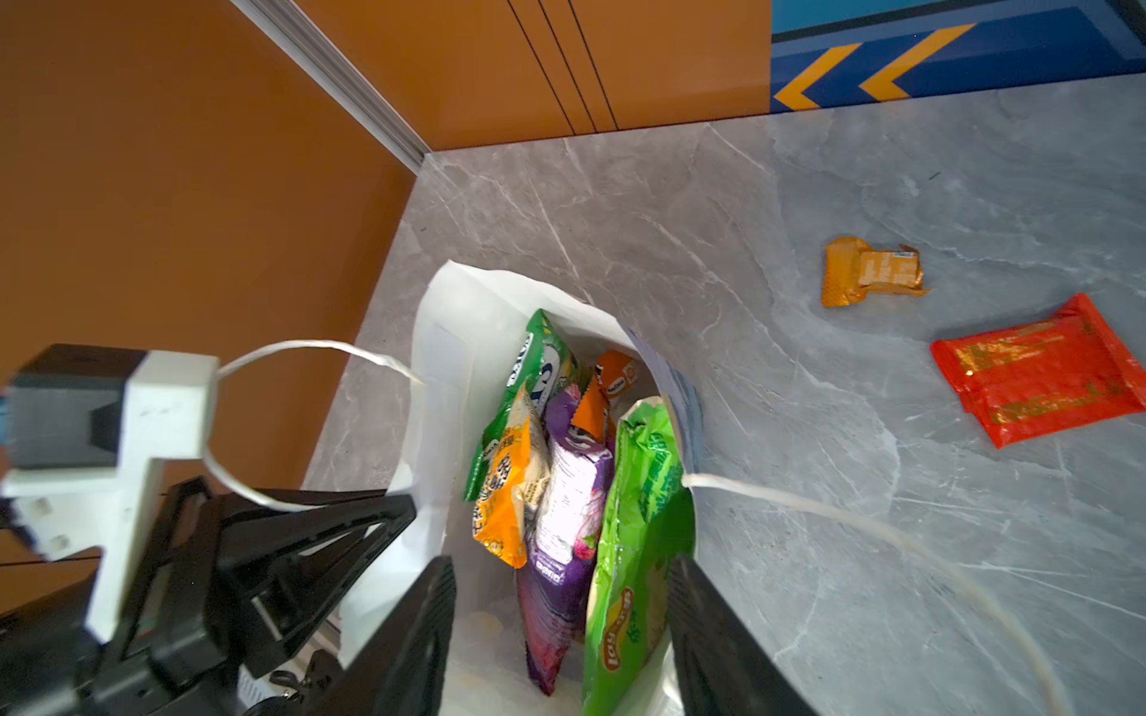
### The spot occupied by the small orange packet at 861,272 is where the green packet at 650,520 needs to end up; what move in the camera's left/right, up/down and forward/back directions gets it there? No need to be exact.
Right: 0.23 m; up: 0.15 m; forward: 0.15 m.

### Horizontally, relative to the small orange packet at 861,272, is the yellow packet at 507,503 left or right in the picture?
Left.

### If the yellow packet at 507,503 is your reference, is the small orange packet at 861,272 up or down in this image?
Up.

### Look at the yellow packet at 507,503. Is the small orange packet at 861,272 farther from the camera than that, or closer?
Farther.

